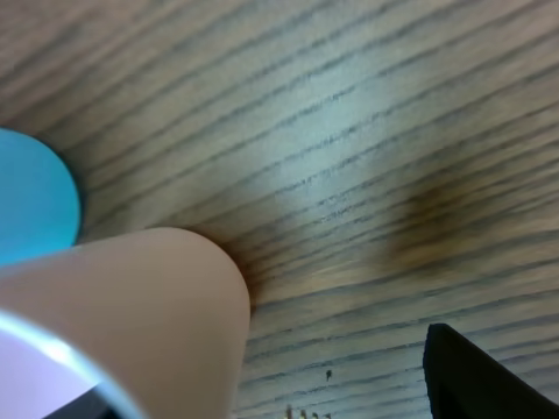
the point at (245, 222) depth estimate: 14 cm
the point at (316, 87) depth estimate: 13 cm
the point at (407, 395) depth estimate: 13 cm
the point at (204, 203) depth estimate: 14 cm
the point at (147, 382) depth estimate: 7 cm
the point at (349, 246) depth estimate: 13 cm
